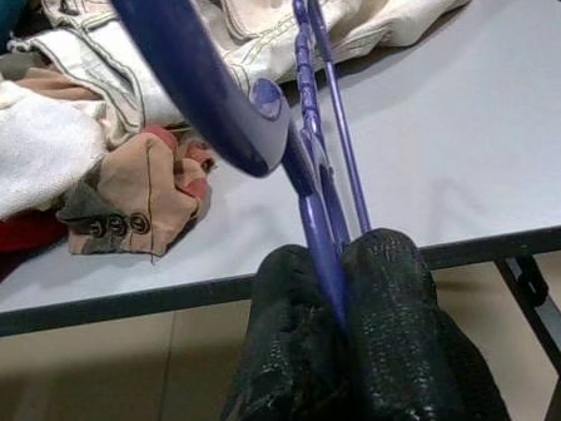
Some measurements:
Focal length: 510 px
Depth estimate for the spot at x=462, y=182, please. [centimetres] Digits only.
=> 28
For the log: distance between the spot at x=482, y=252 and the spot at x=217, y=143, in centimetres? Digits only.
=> 21
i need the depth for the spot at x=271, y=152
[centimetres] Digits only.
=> 7
